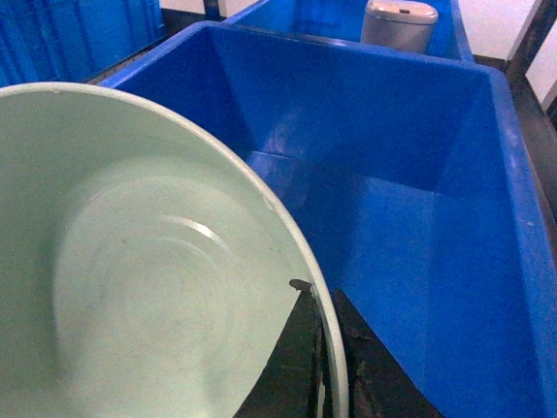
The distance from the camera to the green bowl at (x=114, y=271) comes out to 12.1 cm.
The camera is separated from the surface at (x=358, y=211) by 48.1 cm.
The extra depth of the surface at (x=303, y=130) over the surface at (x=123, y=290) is 39.8 cm.
